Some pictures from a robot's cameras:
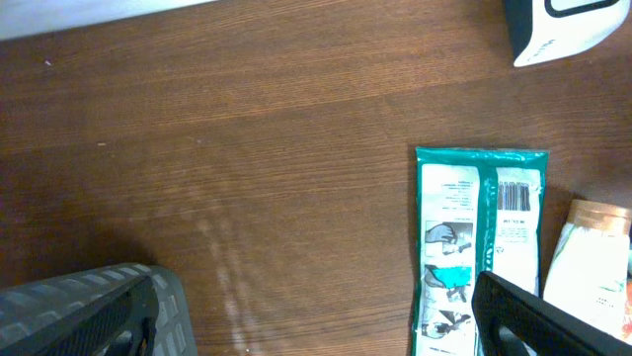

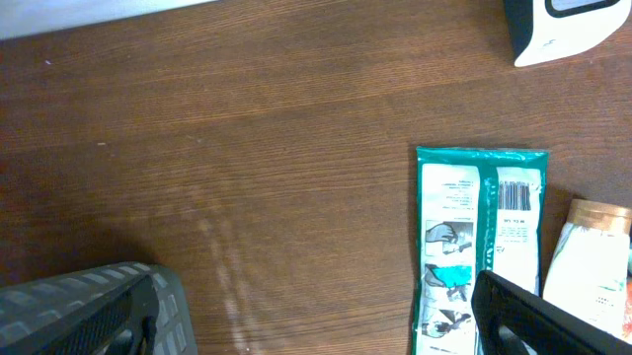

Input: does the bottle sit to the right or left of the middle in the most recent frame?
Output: right
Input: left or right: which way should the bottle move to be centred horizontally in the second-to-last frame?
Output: left
